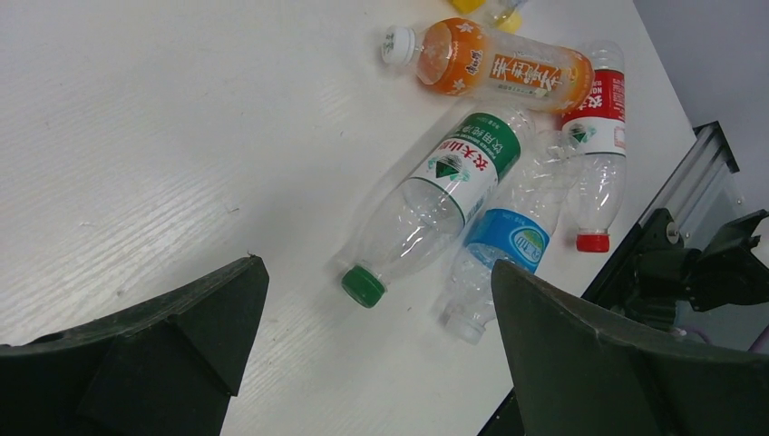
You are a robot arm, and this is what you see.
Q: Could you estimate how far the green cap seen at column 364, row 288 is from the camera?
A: about 28.9 centimetres
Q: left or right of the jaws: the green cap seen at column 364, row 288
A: left
